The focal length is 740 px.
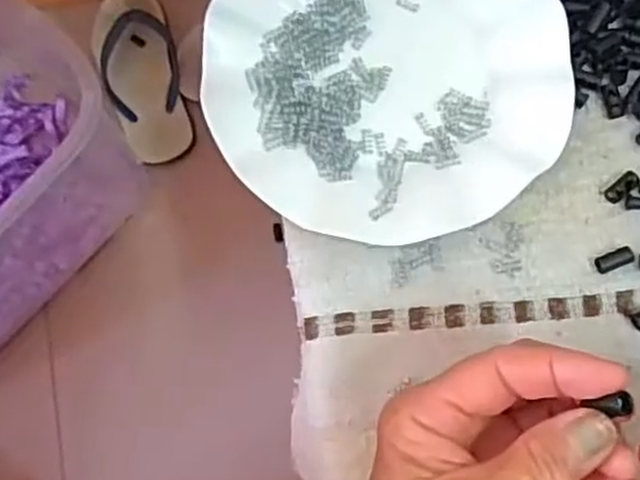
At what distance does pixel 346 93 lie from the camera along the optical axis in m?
0.38

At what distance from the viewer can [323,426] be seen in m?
0.36

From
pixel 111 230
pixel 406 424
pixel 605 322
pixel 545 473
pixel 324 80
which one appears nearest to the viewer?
pixel 545 473

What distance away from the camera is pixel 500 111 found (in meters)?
0.37

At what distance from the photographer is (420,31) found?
39.2cm

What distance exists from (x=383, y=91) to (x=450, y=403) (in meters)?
0.18

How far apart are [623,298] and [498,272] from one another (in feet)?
0.21

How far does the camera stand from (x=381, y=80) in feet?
1.27

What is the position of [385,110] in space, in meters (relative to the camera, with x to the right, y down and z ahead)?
(0.035, -0.068, 0.382)

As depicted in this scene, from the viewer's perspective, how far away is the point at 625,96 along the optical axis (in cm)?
36.8

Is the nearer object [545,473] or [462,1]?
[545,473]

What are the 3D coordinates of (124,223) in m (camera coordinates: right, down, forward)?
(-0.224, -0.021, 0.907)

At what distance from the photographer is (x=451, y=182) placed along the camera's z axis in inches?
14.23

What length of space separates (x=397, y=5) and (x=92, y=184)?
0.58m

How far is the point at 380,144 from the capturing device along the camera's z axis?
0.38 metres

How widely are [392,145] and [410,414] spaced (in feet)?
0.49

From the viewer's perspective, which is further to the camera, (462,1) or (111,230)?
(111,230)

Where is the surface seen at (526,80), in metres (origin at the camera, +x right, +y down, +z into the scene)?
(0.108, -0.083, 0.370)

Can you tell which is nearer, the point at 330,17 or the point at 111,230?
the point at 330,17

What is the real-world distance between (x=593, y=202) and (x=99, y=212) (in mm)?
660

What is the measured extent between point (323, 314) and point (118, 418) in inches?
23.39

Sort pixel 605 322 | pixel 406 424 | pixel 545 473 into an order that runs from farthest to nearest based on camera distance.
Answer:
pixel 605 322
pixel 406 424
pixel 545 473

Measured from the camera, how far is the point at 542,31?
0.37 metres
